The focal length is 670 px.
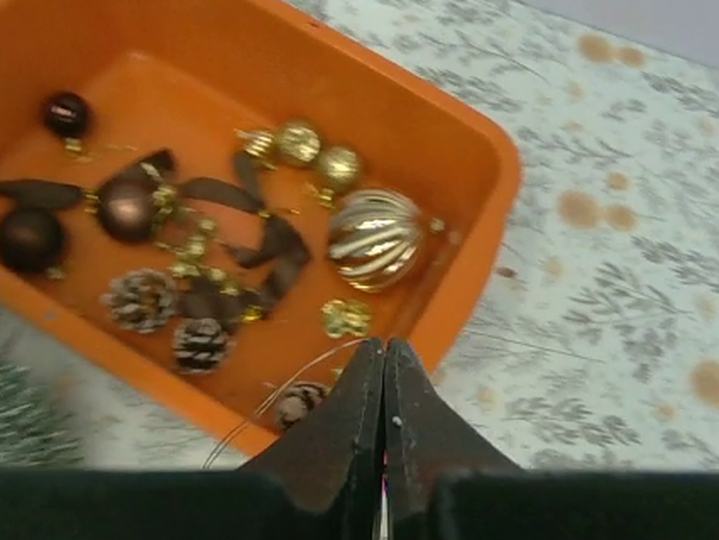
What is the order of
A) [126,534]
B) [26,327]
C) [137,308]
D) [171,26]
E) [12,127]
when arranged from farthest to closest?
1. [171,26]
2. [12,127]
3. [26,327]
4. [137,308]
5. [126,534]

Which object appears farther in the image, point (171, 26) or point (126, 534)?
point (171, 26)

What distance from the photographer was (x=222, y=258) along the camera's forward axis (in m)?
0.50

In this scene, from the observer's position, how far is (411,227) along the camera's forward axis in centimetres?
45.9

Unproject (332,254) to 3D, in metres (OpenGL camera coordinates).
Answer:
(-0.019, 0.011, -0.474)

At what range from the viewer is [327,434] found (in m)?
0.09

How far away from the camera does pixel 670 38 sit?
66.9 centimetres

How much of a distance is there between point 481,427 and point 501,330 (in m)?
0.08

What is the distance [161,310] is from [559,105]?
0.41 metres

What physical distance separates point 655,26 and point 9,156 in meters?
0.61

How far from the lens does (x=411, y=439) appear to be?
3.48 inches

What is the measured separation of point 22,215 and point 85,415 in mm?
141

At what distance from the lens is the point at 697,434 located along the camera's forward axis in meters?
0.50

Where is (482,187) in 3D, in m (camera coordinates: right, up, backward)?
(0.089, 0.059, -0.473)

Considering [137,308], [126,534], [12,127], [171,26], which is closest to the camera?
[126,534]

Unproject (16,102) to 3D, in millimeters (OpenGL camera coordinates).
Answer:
(-255, 124, -500)

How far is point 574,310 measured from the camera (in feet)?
1.75

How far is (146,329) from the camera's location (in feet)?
1.47

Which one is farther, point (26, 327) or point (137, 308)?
point (26, 327)

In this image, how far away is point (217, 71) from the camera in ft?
1.82

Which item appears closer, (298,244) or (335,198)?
(298,244)

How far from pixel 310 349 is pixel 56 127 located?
0.26 m

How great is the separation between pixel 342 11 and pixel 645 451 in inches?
18.85
